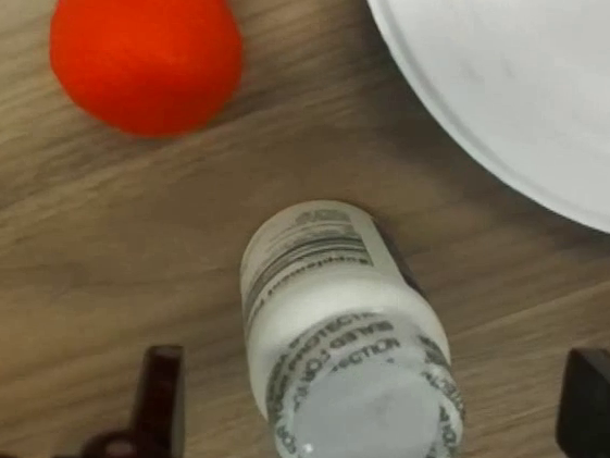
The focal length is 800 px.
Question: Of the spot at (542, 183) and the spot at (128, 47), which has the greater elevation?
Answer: It's the spot at (128, 47).

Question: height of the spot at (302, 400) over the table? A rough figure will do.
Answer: It's 0.08 m up.

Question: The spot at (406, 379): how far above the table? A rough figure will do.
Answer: It's 0.08 m up.

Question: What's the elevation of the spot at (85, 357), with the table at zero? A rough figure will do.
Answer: Its height is 0.00 m.

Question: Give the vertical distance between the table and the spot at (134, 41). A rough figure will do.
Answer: Its height is 0.04 m.

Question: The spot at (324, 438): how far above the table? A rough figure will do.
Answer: Its height is 0.08 m.

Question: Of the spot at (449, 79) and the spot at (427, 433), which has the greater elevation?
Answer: It's the spot at (427, 433).

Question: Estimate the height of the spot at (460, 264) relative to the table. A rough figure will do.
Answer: Its height is 0.00 m.

